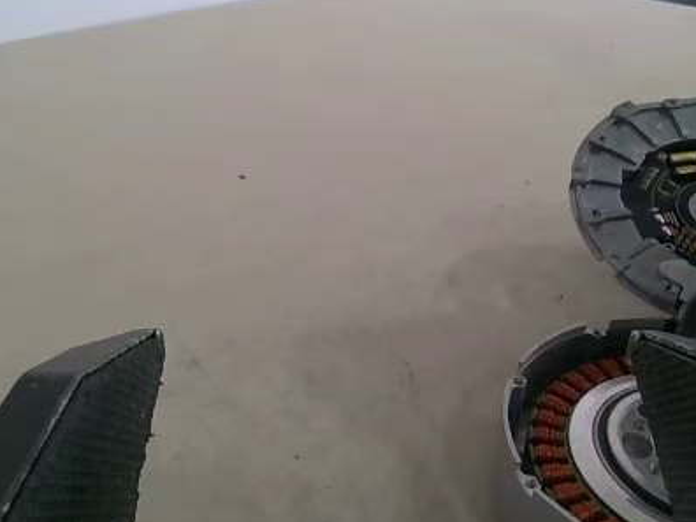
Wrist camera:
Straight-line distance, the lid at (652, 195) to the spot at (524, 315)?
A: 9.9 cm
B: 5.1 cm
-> B: 5.1 cm
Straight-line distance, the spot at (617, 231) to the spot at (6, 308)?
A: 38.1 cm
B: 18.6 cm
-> B: 18.6 cm
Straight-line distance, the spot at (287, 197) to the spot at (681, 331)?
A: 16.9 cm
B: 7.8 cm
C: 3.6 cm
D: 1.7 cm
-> A: 16.9 cm
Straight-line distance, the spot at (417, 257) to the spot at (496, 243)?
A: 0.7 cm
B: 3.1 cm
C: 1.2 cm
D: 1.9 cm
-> B: 3.1 cm
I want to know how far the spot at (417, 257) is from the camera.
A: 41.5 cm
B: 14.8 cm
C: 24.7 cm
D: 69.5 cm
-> C: 24.7 cm
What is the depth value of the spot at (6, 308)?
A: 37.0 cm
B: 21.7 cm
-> B: 21.7 cm
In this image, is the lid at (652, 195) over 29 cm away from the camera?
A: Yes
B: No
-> B: No
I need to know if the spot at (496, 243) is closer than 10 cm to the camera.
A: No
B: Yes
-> A: No
